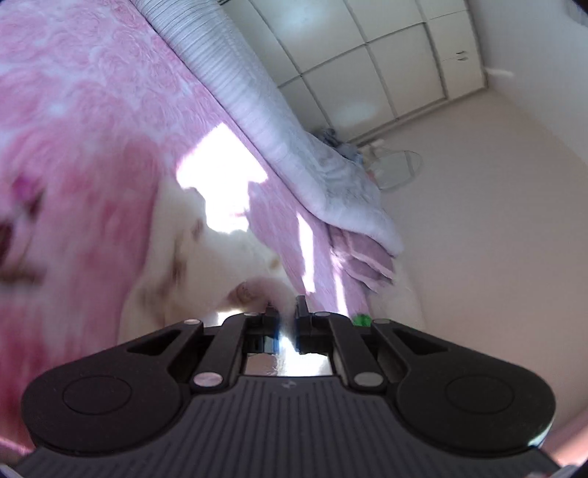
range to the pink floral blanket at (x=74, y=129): 8.8 inches
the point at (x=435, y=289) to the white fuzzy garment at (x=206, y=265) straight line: 55.1 inches
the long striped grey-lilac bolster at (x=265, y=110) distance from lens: 29.4 inches
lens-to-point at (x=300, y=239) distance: 33.5 inches
